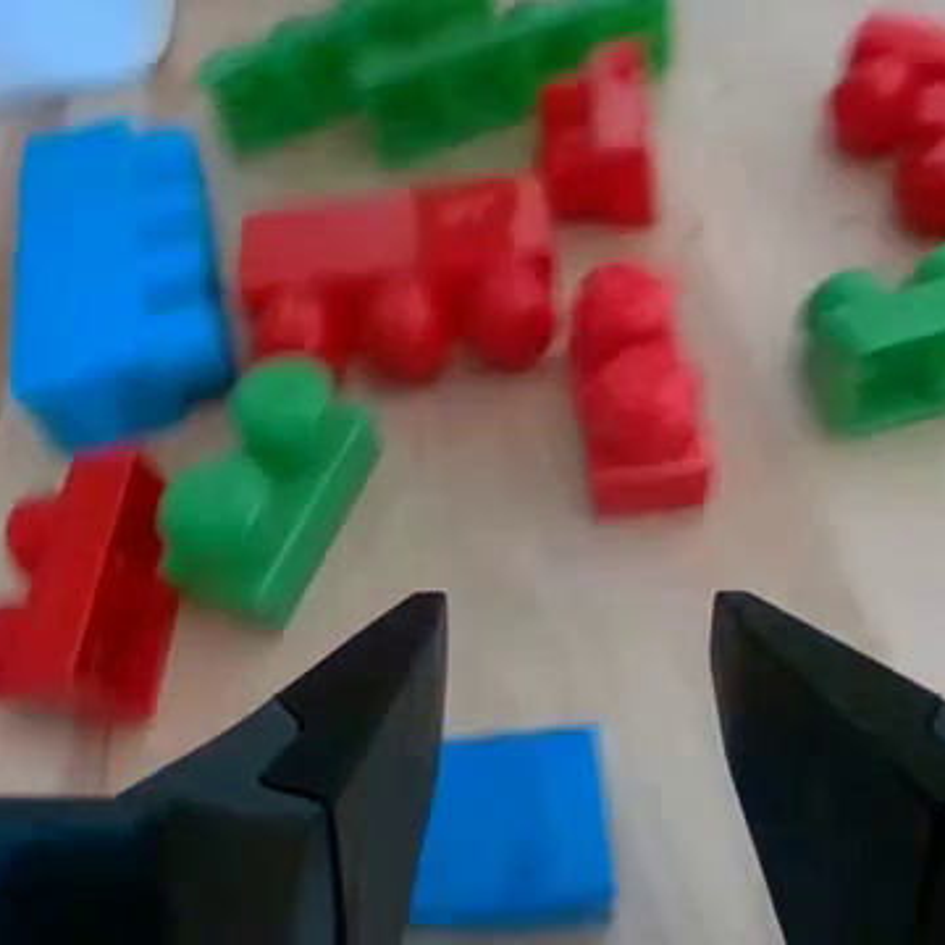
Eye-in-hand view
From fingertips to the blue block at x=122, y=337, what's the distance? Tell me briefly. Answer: Right now, the blue block at x=122, y=337 is 18.5 centimeters from the gripper tips.
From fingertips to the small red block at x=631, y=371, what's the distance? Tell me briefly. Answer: Right now, the small red block at x=631, y=371 is 10.7 centimeters from the gripper tips.
